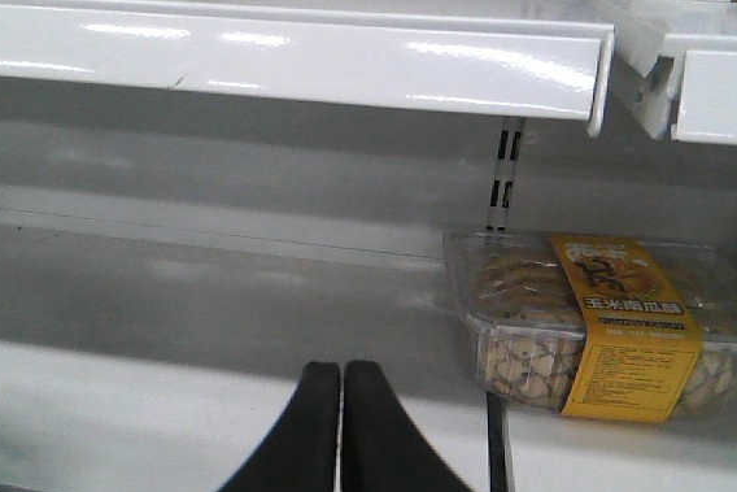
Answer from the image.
Prompt: How far are the tips of the gripper jaws from the yellow label?
A) 117 millimeters B) 67 millimeters C) 361 millimeters D) 206 millimeters
Response: C) 361 millimeters

